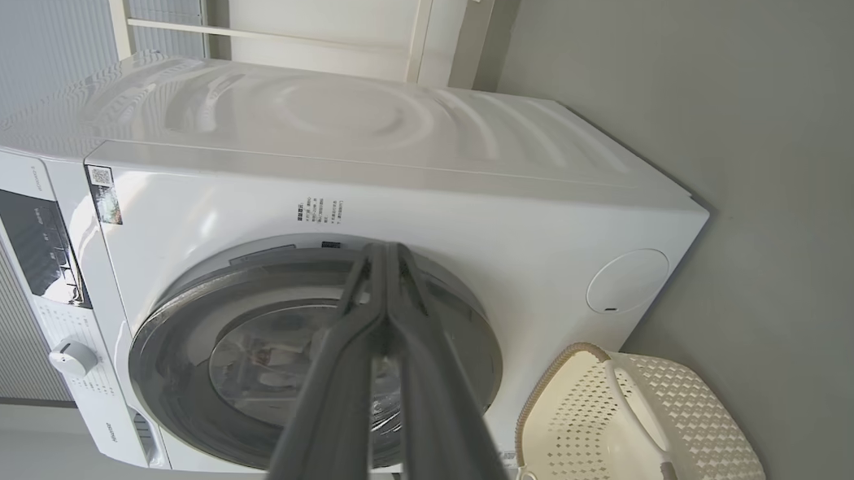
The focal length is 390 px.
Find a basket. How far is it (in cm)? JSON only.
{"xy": [654, 412], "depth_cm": 35.4}
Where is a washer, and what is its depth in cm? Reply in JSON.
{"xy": [195, 184], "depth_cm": 36.6}
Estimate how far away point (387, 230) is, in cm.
40.4
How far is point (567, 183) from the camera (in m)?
0.431
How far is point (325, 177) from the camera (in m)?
0.382
